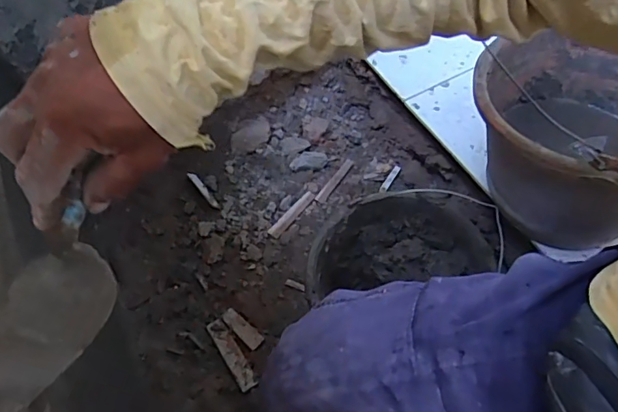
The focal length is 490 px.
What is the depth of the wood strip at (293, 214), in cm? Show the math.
Endpoints: (313, 193), (270, 236)
Real size ≈ 10.6 cm
Size in the image = √((313 − 270)² + (236 − 193)²) = 61 px
Depth = focal length × real size / size in the image = 490 × 10.6 / 61 = 85.1 cm
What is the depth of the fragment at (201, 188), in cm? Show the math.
Endpoints: (189, 172), (218, 209)
Real size ≈ 8.3 cm
Size in the image = √((218 − 189)² + (209 − 172)²) = 47 px
Depth = focal length × real size / size in the image = 490 × 8.3 / 47 = 86.5 cm
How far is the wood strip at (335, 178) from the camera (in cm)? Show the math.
Endpoints: (352, 161), (318, 202)
Real size ≈ 9.7 cm
Size in the image = √((352 − 318)² + (202 − 161)²) = 53 px
Depth = focal length × real size / size in the image = 490 × 9.7 / 53 = 89.7 cm
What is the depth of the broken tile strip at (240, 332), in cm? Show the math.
Endpoints: (225, 310), (259, 346)
Real size ≈ 7.5 cm
Size in the image = √((259 − 225)² + (346 − 310)²) = 50 px
Depth = focal length × real size / size in the image = 490 × 7.5 / 50 = 73.5 cm
